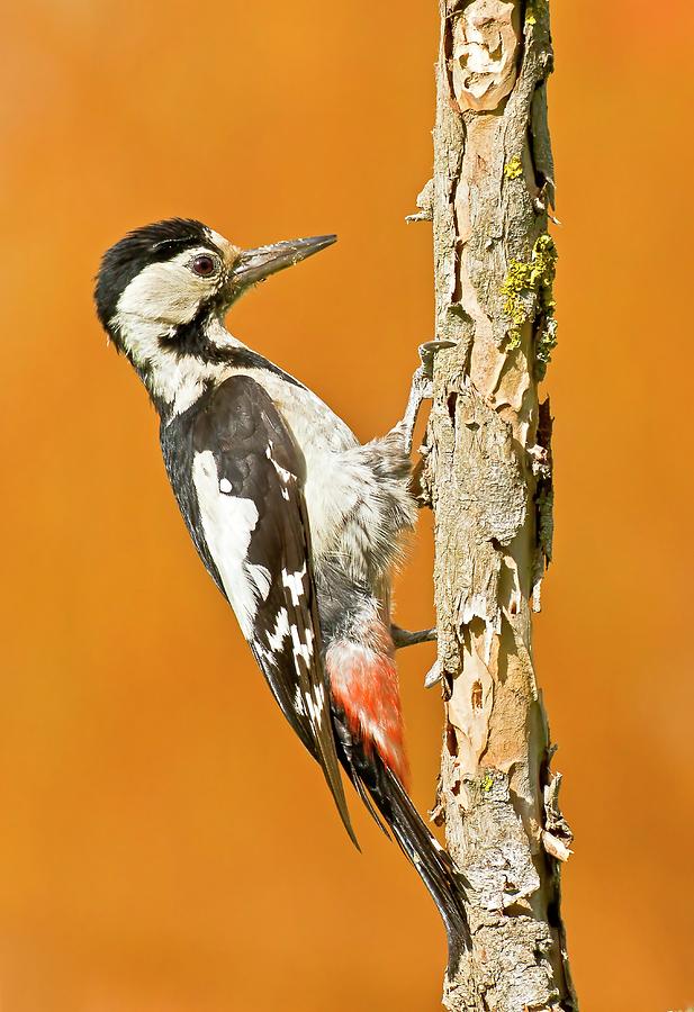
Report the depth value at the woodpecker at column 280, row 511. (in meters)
0.395
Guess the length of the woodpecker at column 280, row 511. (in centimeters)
21.0
